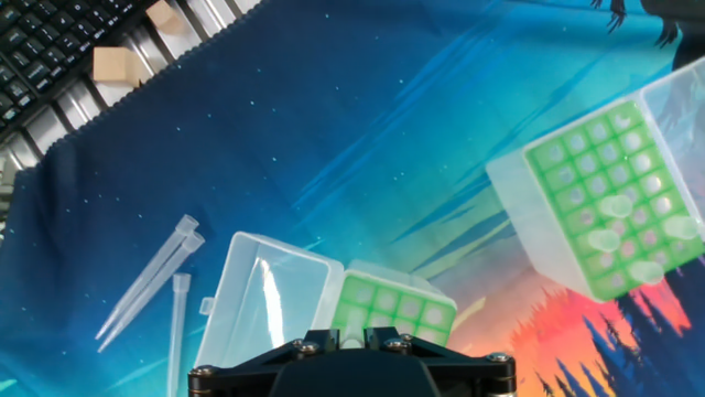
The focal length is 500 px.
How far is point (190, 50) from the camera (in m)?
0.489
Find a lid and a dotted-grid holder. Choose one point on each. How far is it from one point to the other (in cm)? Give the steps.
Lid: pixel (280, 286), depth: about 47.9 cm
Dotted-grid holder: pixel (596, 161), depth: about 35.7 cm
Offset across the image: about 26.8 cm
Depth offset = 47.9 - 35.7 = 12.2 cm
Total distance = sqrt(offset across the image^2 + depth offset^2) = sqrt(26.8^2 + 12.2^2) = 29.4 cm
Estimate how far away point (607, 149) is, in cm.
35.7
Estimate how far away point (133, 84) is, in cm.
48.2
